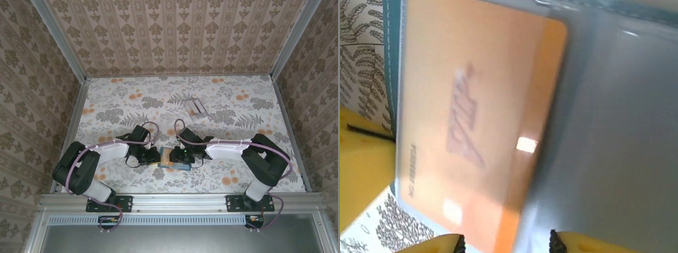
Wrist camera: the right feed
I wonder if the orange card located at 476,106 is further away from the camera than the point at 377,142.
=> No
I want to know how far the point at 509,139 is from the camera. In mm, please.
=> 97
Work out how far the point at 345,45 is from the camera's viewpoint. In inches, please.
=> 5.8
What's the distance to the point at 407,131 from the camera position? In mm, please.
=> 122
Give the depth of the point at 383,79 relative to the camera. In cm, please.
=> 13.8
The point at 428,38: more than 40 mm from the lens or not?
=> Yes
